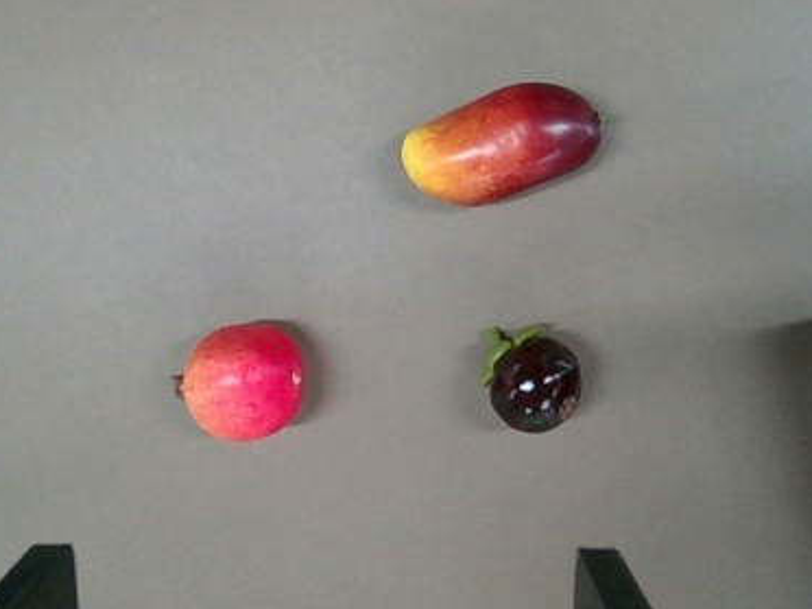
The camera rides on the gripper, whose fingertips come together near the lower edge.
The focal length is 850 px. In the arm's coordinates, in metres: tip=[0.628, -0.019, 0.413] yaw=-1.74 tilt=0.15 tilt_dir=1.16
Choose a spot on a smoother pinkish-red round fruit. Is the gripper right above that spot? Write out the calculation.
Smoother pinkish-red round fruit: at (243, 380)
Going straight down, the gripper lands at: (454, 329)
Offset right in the image ≈ -0.128 m
Offset up in the image ≈ -0.024 m
Image right, in the arm's axes = (cos(yaw), sin(yaw)) = (cos(-1.74), sin(-1.74)) = (-0.168, -0.986)
Image up, in the arm's axes = (-sin(yaw), cos(yaw)) = (0.986, -0.168)
Move = offset right · image right + offset up · image up = -0.128 · (-0.168, -0.986) + (-0.024) · (0.986, -0.168) = (-0.002, 0.130) m
Target = tip + move = (0.628, -0.019) + (-0.002, 0.130) = (0.626, 0.111) m
Length of the move = √((-0.002)² + 0.130²) = 0.130 m
Lined up (within 0.02 m)? 0.130 ≥ 0.02, so no
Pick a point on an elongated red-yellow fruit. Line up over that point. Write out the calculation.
Elongated red-yellow fruit: at (518, 136)
Going straight down, the gripper lands at: (454, 329)
Offset right in the image ≈ 0.043 m
Offset up in the image ≈ 0.123 m
Image right, in the arm's axes = (cos(yaw), sin(yaw)) = (cos(-1.74), sin(-1.74)) = (-0.168, -0.986)
Image up, in the arm's axes = (-sin(yaw), cos(yaw)) = (0.986, -0.168)
Move = offset right · image right + offset up · image up = 0.043 · (-0.168, -0.986) + 0.123 · (0.986, -0.168) = (0.114, -0.063) m
Target = tip + move = (0.628, -0.019) + (0.114, -0.063) = (0.742, -0.082) m
Length of the move = √(0.114² + (-0.063)²) = 0.130 m
Lined up before the move (within 0.02 m)? 0.130 ≥ 0.02, so no
